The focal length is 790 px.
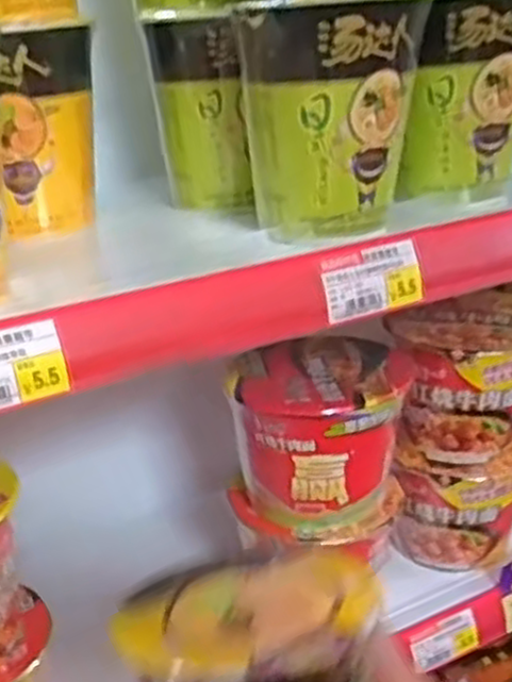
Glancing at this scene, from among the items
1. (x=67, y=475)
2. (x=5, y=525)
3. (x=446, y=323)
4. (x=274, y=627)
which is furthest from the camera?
(x=67, y=475)

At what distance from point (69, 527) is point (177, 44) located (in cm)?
46.4

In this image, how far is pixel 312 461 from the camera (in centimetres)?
54.4

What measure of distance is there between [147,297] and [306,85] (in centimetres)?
13.6

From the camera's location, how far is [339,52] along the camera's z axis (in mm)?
437

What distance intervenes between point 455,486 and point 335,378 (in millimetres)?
152

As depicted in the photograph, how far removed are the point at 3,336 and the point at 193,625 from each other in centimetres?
16.6

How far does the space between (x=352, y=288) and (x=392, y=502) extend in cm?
20.9

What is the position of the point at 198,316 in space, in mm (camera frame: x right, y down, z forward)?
(-34, -11, 471)

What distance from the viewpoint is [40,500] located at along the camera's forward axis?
77.5cm

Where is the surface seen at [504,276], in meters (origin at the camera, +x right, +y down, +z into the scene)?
(0.164, -0.038, 0.573)

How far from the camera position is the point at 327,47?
0.44m

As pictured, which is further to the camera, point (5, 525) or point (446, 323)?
point (446, 323)

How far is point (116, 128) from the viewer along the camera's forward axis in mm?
671

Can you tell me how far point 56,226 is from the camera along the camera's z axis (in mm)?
527

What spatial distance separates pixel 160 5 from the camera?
0.52 meters

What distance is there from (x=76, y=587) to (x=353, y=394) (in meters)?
0.42

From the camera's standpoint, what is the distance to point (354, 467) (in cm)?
55.3

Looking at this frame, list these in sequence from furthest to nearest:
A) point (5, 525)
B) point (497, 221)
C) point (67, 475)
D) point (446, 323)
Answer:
1. point (67, 475)
2. point (446, 323)
3. point (497, 221)
4. point (5, 525)

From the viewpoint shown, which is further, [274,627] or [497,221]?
[497,221]

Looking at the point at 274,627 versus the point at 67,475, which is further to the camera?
the point at 67,475

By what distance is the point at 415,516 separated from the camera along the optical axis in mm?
674

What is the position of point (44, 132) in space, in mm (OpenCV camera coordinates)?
(-126, -119, 492)
